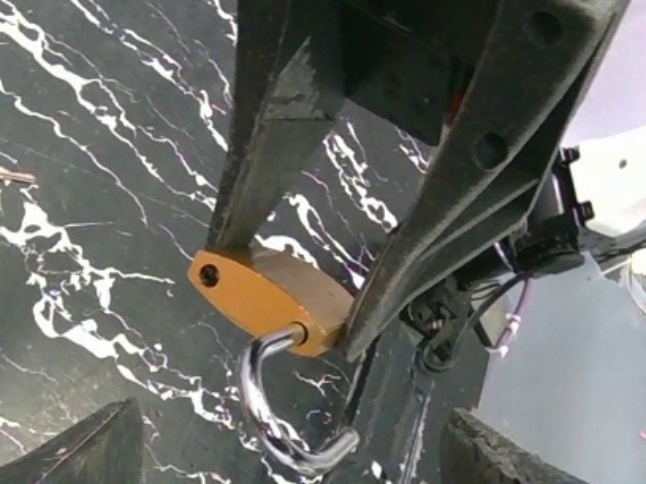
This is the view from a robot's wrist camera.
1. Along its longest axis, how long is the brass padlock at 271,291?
0.050 m
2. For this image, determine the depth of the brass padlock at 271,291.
0.200 m
